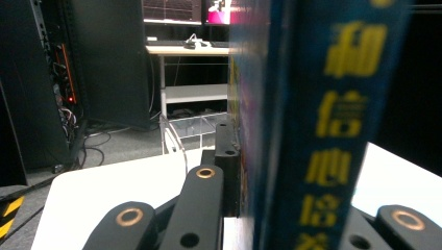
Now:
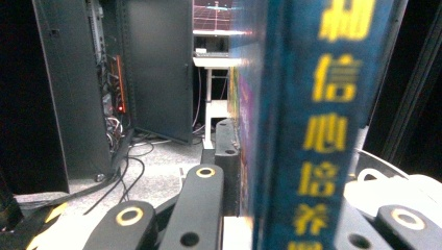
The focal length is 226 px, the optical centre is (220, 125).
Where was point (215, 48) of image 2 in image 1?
[165, 36]
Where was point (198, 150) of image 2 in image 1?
[156, 135]
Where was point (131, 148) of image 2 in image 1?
[87, 139]
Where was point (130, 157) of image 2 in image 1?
[87, 147]
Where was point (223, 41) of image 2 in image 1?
[173, 29]
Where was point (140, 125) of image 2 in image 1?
[93, 115]
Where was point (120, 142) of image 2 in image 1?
[75, 132]
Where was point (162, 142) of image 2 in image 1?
[118, 130]
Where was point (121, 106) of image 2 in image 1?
[71, 97]
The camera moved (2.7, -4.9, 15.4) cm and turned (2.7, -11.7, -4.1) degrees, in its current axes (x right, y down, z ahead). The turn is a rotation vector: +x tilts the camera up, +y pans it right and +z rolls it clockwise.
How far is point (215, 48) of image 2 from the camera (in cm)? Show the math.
Match in image 1: (165, 36)
Lens distortion: small
With the camera's turn undone = (165, 36) rotated by (-2.7, 11.7, 4.1) degrees = (218, 48)
Shift in x = 218 - 215 = 3 px, too small to triangulate
Estimated depth ≈ 168.6 cm
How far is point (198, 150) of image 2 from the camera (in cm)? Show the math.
Match in image 1: (156, 135)
Lens distortion: small
With the camera's turn undone = (156, 135) rotated by (-2.7, 11.7, 4.1) degrees = (203, 142)
Shift in y = 142 - 150 = -8 px, too small to triangulate
Estimated depth ≈ 185.3 cm
